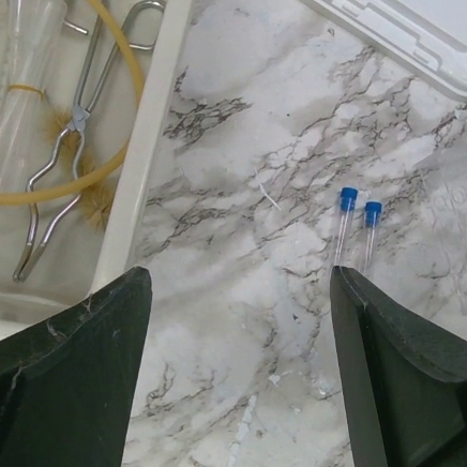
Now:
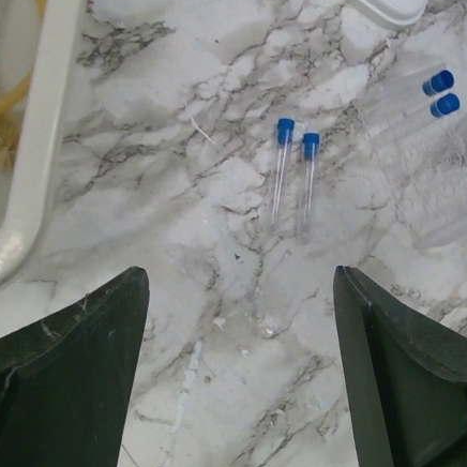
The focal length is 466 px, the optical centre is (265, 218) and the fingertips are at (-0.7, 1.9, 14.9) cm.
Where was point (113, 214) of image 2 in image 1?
[184, 271]
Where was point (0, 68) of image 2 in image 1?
[100, 142]
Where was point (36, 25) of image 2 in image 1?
[134, 103]
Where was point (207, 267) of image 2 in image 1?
[266, 325]
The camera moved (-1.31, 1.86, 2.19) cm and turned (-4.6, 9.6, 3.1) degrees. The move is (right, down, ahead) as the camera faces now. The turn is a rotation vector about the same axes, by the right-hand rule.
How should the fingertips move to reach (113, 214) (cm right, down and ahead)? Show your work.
In image 1: (184, 271)
Lens distortion: small
Corrected for the turn = (184, 271) rotated by (4.6, -9.6, -3.1) degrees = (103, 241)
Disparity in y = 241 − 214 = 27 px
Pixels from centre = 241 − 218 = 23 px
Depth = (focal length × move down − pixels from centre × move ahead) / disparity = (466 × 1.86 − 23 × 2.19) / 27 = (866.76 − 50.37) / 27 = 816.39 / 27 = 30.2 cm
Right of the camera = (x − centre x) × depth / focal length = (113 − 265) × 30.2 / 466 = -9.9 cm
Down from the camera = (y − centre y) × depth / focal length = (214 − 218) × 30.2 / 466 = -0.3 cm
Offset = (right, down, depth) − fingertips = (-9.9, -0.3, 30.2) − (-0.7, 1.9, 14.9) = (-9.2, -2.2, 15.3) cm
If I closed now, would that point be between the fingertips? no
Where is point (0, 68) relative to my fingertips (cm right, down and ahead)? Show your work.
In image 1: (100, 142)
Lens distortion: small
Corrected for the turn = (100, 142) rotated by (4.6, -9.6, -3.1) degrees = (-4, 107)
Disparity in y = 107 − 68 = 39 px
Pixels from centre = 107 − 218 = -111 px
Depth = (focal length × move down − pixels from centre × move ahead) / disparity = (466 × 1.86 − (-111) × 2.19) / 39 = (866.76 − (-243.09)) / 39 = 1109.85 / 39 = 28.5 cm
Right of the camera ≈ -16.4 cm
Down from the camera ≈ -9.3 cm
Offset = (right, down, depth) − fingertips = (-16.4, -9.3, 28.5) − (-0.7, 1.9, 14.9) = (-15.7, -11.2, 13.6) cm
If I closed now, would that point be between the fingertips? no
